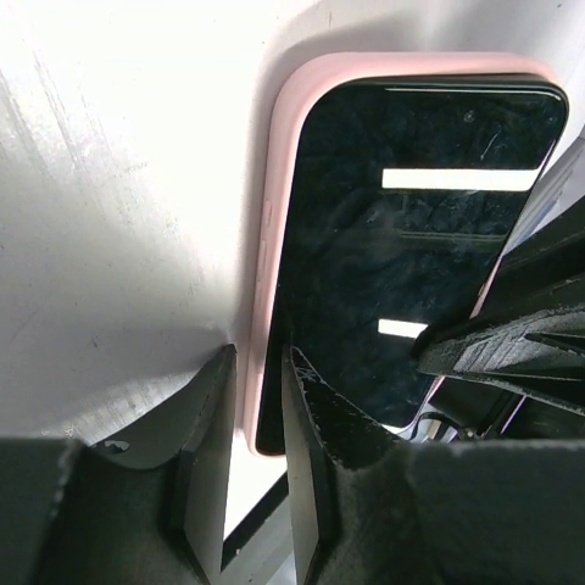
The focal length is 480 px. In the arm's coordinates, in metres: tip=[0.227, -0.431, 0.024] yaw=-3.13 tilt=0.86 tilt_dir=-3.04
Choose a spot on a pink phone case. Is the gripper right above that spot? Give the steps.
Pink phone case: at (334, 70)
Where the gripper would land: (255, 354)
Offset right in the picture ≈ 0.022 m
Offset up in the picture ≈ 0.081 m
Picture right, in the arm's axes = (cos(yaw), sin(yaw)) = (cos(-3.13), sin(-3.13)) = (-1.000, -0.012)
Picture up, in the arm's axes = (-sin(yaw), cos(yaw)) = (0.012, -1.000)
Move = offset right × picture right + offset up × picture up = 0.022 × (-1.000, -0.012) + 0.081 × (0.012, -1.000) = (-0.021, -0.081) m
New position = tip + move = (0.227, -0.431) + (-0.021, -0.081) = (0.206, -0.512) m
Distance to move = √((-0.021)² + (-0.081)²) = 0.084 m
Lined up (within 0.02 m)? 0.084 ≥ 0.02, so no
